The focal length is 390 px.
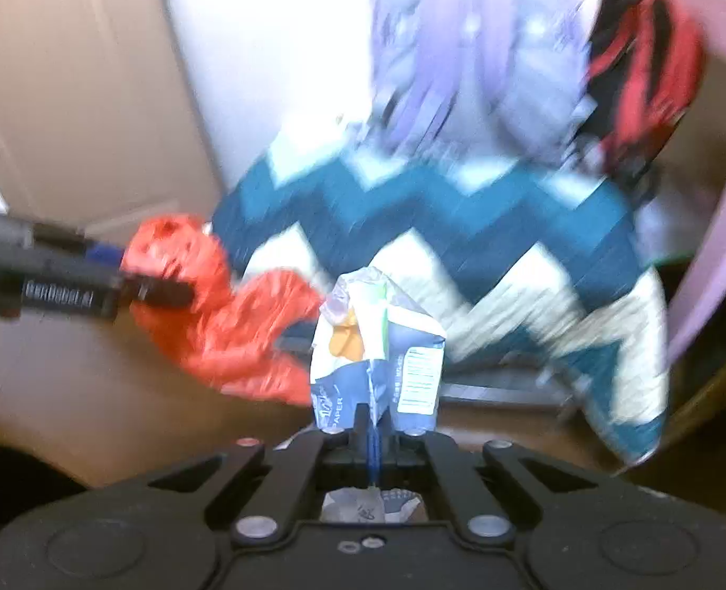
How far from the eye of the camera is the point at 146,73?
0.716 m

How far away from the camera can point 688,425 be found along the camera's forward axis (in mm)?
356

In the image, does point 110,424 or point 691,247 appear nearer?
point 691,247

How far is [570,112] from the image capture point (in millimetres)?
497

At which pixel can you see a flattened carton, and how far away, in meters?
[378, 359], 0.128 meters

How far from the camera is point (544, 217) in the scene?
1.535ft

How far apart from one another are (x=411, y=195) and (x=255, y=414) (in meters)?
0.542

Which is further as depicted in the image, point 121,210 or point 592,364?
point 121,210

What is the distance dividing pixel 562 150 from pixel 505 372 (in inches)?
14.93

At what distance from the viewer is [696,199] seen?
62.1 centimetres

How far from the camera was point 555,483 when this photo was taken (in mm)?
69

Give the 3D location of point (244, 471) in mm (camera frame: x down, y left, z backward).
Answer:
(37, 25, -74)

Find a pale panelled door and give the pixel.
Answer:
[66,100]

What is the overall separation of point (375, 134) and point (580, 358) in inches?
18.80

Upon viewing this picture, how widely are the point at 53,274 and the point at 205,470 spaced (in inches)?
4.81

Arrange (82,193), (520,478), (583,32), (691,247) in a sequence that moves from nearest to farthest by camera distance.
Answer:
(520,478), (583,32), (691,247), (82,193)

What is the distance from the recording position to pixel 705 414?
1.065 feet

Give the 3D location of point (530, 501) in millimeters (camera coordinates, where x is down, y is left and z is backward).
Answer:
(38, -31, -60)

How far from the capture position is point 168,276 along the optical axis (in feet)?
0.692
